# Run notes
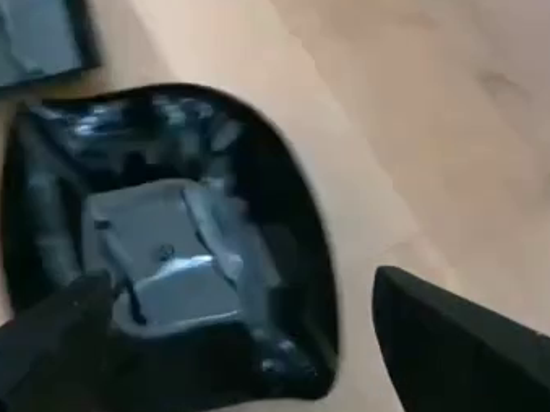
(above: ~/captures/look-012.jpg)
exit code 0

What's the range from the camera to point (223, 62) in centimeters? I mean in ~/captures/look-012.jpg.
The camera is 18.8 cm from point (223, 62).
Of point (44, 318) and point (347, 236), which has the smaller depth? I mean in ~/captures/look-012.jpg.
Should be point (44, 318).
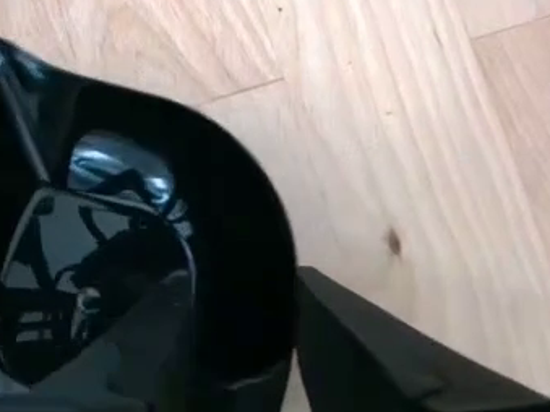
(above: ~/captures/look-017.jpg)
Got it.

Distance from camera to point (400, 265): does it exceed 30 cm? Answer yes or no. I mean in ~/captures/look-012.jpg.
no
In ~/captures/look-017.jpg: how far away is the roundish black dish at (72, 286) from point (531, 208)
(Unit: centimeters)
Around 10.8 cm.
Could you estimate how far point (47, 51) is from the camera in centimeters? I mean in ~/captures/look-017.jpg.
The depth is 12.3 cm.
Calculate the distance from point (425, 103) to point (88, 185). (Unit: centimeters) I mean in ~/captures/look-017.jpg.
Straight line: 8.2 cm.
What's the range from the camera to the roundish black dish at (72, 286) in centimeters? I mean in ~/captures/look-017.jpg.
Approximately 11.2 cm.
